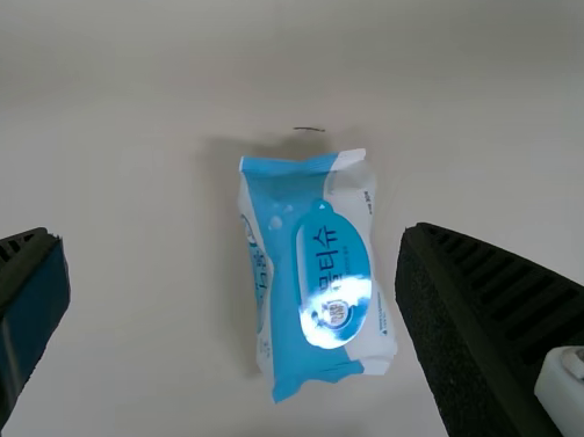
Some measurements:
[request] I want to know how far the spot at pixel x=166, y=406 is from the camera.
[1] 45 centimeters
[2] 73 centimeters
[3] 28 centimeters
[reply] [3] 28 centimeters
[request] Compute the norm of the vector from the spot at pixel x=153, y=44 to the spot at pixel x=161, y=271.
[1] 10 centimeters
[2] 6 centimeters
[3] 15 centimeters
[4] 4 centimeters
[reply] [3] 15 centimeters
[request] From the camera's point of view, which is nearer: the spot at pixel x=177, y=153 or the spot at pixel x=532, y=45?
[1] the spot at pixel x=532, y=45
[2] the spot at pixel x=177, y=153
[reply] [2] the spot at pixel x=177, y=153
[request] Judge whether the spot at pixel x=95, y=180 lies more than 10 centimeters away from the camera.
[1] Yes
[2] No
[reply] [1] Yes
